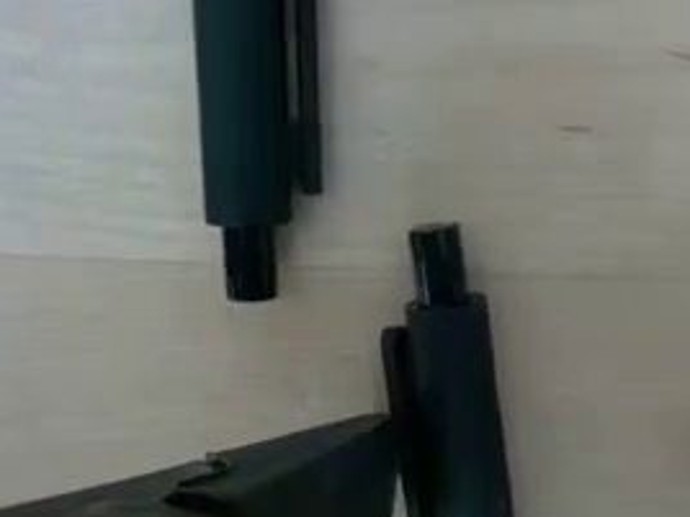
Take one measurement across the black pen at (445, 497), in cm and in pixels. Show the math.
Physical span ~ 1.4 cm
Edges: (409, 502), (511, 489)
Span in pixels = sqrt((511 - 409)**2 + (502 - 489)**2) = 103 px
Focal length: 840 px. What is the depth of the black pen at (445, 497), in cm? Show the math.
Depth = focal length * physical span / span in pixels = 840 * 1.4 / 103 = 11.4 cm
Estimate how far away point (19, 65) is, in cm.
10.2
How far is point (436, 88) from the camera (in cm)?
10.1
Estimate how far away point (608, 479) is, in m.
0.112
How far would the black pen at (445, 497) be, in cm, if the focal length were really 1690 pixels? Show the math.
Depth = focal length * physical span / span in pixels = 1690 * 1.4 / 103 = 23.0 cm
